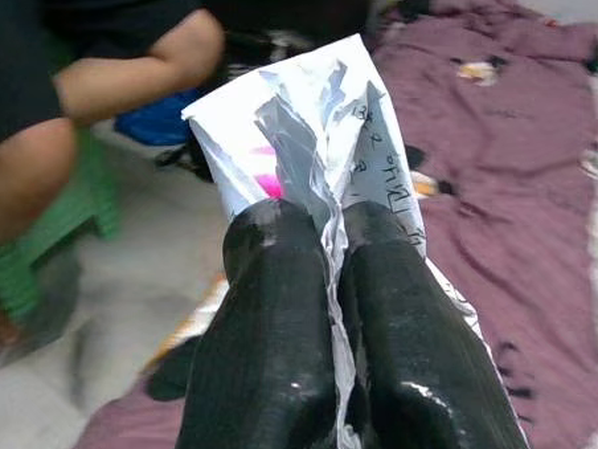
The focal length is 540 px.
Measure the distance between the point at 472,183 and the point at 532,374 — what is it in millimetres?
316

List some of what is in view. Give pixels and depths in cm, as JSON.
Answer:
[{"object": "crumpled white wrapper", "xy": [314, 123], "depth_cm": 10.0}]

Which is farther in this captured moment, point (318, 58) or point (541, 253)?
point (541, 253)

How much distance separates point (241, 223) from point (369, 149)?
3.3 centimetres

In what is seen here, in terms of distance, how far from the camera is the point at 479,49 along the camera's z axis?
3.821 ft

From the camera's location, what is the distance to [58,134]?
0.669m

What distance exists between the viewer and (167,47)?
875mm

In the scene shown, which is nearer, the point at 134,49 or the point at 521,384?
the point at 521,384

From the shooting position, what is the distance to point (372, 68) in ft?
0.352

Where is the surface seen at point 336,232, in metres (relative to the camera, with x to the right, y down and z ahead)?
(0.006, 0.001, 0.089)

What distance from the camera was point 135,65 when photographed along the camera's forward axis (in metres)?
0.865

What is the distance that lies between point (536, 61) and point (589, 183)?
442mm

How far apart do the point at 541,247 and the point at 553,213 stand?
91mm

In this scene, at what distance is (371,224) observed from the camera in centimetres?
9.1

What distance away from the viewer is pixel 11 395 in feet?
2.950

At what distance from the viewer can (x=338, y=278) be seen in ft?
0.272

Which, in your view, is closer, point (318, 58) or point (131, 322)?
point (318, 58)

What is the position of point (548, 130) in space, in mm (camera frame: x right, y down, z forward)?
(433, -164, 947)
